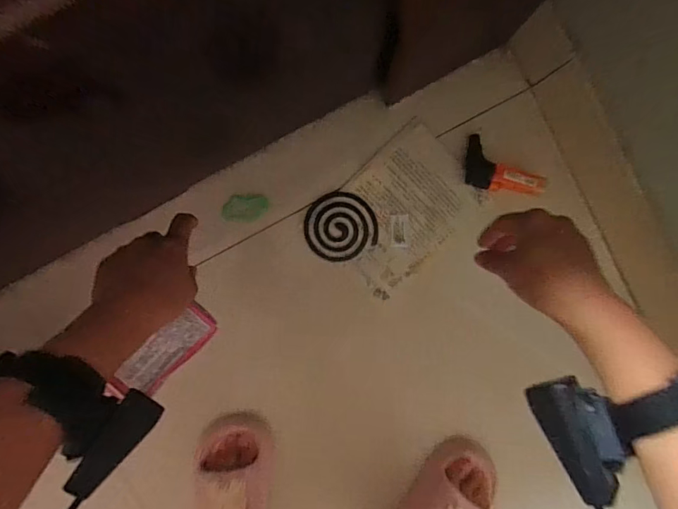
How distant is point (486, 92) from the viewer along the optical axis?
569mm

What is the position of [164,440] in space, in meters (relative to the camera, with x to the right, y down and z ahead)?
(-0.286, 0.304, 0.695)

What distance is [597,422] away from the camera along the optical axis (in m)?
0.239

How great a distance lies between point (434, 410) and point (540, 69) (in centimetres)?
61.2

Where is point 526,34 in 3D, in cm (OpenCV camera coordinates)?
(23.6, -27.6, 53.4)

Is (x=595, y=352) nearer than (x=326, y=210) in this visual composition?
Yes

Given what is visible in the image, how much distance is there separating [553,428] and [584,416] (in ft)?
0.066

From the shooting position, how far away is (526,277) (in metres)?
0.306

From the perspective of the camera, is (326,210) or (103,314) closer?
(103,314)

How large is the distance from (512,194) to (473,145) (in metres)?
0.084

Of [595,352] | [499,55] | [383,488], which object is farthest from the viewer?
[383,488]

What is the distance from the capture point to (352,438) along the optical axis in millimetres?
882

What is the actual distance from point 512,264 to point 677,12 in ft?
1.877

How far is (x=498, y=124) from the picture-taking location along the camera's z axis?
65.1 centimetres

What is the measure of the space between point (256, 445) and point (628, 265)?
1.932ft

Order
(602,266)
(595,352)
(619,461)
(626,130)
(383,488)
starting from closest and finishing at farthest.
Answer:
(619,461) < (595,352) < (602,266) < (626,130) < (383,488)

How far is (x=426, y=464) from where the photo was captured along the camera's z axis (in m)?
0.628

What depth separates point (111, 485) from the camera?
639 millimetres

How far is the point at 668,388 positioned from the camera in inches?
8.72

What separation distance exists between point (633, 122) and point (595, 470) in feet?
2.095

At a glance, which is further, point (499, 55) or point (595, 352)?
point (499, 55)

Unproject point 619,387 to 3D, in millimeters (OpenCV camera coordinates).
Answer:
(159, 75, 241)

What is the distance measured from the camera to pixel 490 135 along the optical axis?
67.0 centimetres
